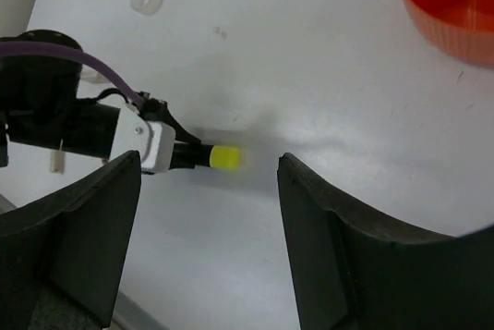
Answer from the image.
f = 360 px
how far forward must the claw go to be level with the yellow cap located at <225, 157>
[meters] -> approx. 0.153 meters
